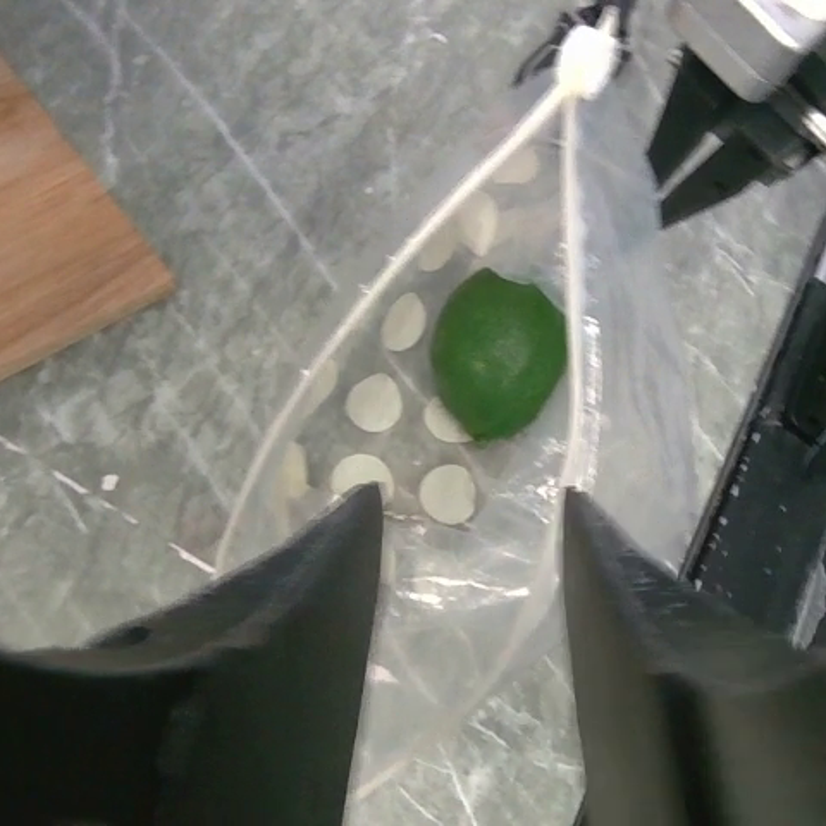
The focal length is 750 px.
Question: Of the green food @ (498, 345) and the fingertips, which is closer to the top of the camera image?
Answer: the green food @ (498, 345)

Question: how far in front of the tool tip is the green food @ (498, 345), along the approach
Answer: ~166mm

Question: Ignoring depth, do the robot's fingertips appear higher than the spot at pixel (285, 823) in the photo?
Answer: yes

